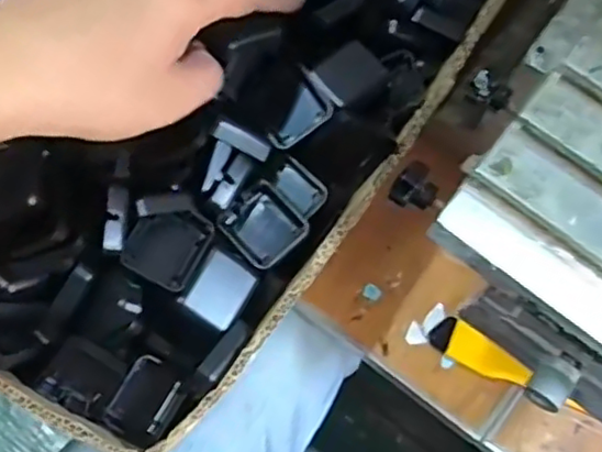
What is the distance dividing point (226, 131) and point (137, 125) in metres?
0.071

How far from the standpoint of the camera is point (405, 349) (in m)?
0.513

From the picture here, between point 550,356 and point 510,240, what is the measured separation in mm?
80

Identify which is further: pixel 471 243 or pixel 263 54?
pixel 263 54

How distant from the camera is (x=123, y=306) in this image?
361 mm

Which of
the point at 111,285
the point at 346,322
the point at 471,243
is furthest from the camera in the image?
the point at 346,322

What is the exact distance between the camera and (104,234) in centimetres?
34.3

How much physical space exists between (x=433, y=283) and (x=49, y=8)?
13.44 inches

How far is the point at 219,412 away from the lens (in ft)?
1.676

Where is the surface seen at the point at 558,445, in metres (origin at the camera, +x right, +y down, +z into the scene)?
(0.182, 0.156, 0.501)

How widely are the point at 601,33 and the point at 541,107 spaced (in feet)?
0.482

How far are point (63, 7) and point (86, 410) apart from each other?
0.216 meters

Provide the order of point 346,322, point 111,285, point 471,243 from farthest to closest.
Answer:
1. point 346,322
2. point 111,285
3. point 471,243

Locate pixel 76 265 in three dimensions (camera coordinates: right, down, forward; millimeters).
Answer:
(-122, 21, 366)

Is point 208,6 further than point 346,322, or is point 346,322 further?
point 346,322

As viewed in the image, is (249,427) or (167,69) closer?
(167,69)

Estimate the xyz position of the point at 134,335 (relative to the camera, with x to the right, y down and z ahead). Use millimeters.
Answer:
(-93, 62, 378)

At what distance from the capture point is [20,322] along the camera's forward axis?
37.0 centimetres

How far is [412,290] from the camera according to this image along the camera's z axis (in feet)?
1.724

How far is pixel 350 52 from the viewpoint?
0.419m

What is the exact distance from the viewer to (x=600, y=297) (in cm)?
31.2

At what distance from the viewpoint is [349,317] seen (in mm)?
520

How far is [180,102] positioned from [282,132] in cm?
8.7
